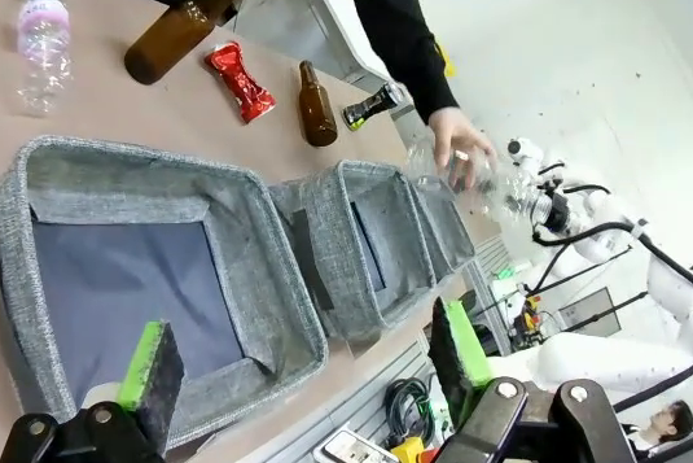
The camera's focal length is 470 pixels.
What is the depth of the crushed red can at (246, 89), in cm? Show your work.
Actual size ≈ 11.9 cm
Edges: (218, 45), (262, 114)
Size in pixels = sqrt((262 - 218)^2 + (114 - 45)^2) = 82 px
Distance from the camera = focal length * actual size / size in pixels = 470 * 11.9 / 82 = 68.2 cm
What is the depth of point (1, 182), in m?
0.296
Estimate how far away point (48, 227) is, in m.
0.349
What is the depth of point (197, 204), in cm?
50.2
